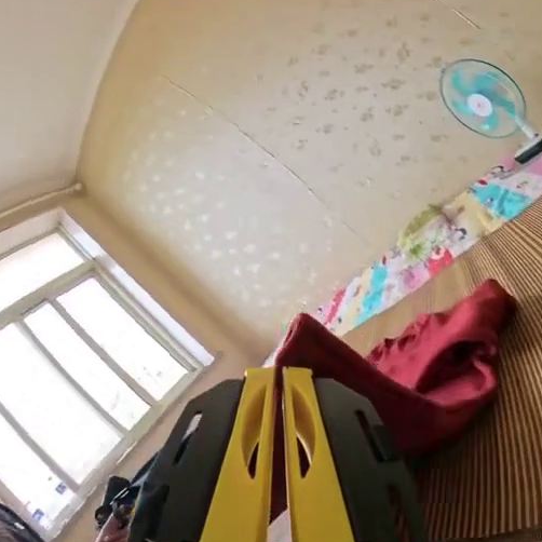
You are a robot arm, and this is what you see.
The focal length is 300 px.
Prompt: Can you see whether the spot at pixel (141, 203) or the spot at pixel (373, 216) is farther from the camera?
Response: Of the spot at pixel (141, 203) and the spot at pixel (373, 216), the one with the larger depth is the spot at pixel (141, 203).

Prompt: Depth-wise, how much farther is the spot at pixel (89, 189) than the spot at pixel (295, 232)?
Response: The spot at pixel (89, 189) is more remote from the camera than the spot at pixel (295, 232) by 63 centimeters.

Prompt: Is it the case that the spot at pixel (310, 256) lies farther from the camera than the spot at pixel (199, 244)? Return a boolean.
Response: false

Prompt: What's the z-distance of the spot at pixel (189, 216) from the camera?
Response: The camera is separated from the spot at pixel (189, 216) by 245 centimeters.

